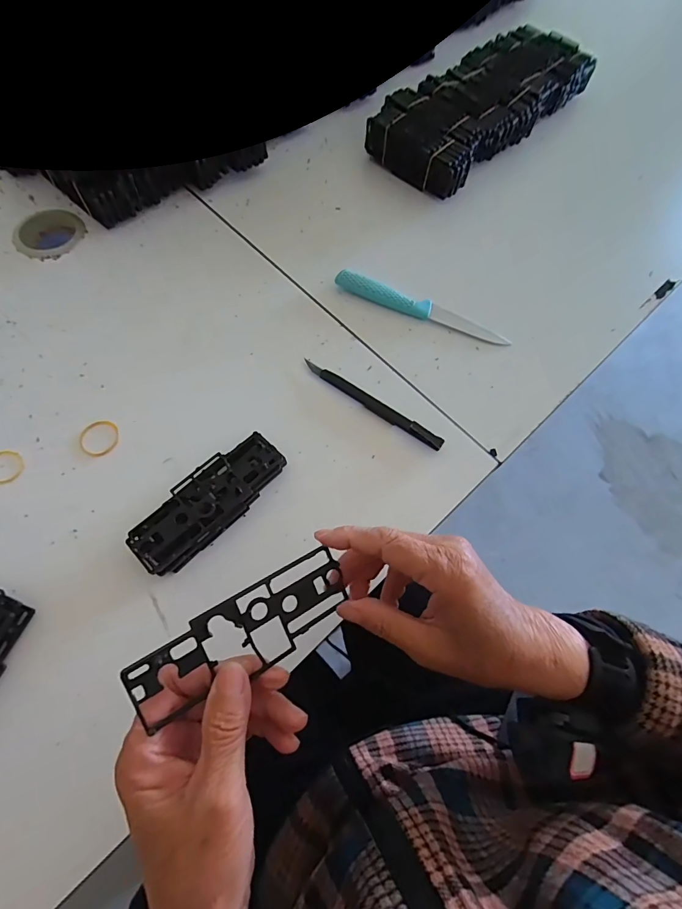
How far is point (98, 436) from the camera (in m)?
0.351
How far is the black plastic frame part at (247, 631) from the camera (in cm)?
22.6
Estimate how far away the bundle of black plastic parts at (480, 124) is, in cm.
54.6
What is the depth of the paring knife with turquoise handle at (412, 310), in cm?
42.2
